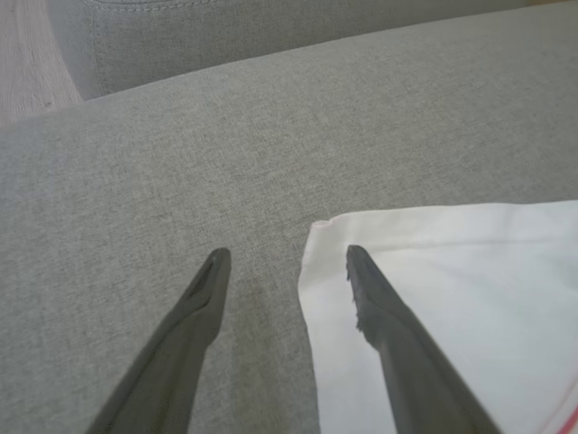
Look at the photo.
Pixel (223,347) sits 10.5 cm from the camera.
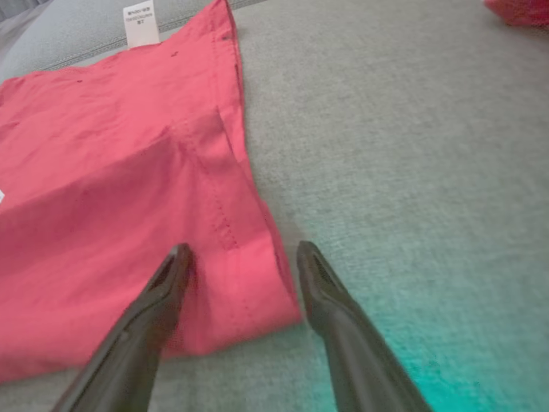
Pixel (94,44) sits 41.8 cm from the camera.
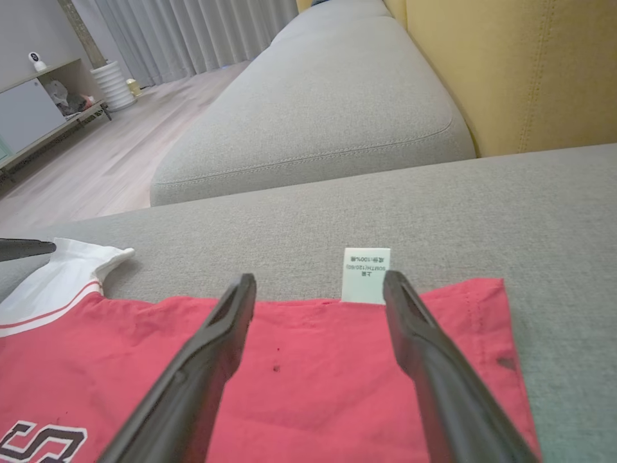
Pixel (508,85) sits 39.1 cm from the camera.
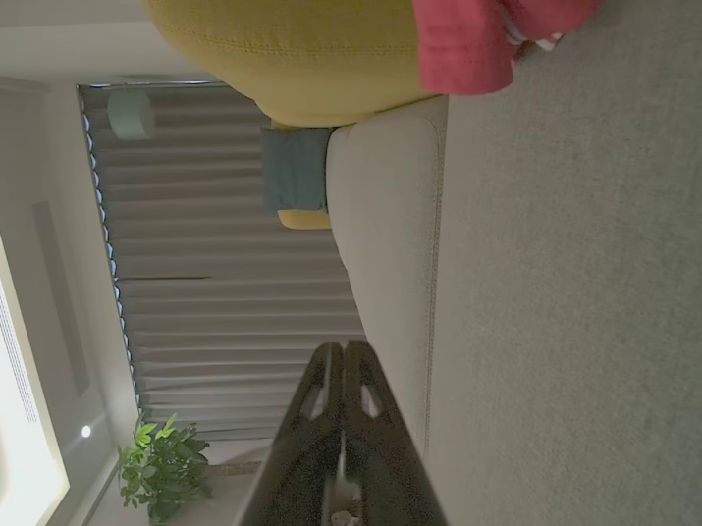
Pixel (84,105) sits 354.9 cm from the camera.
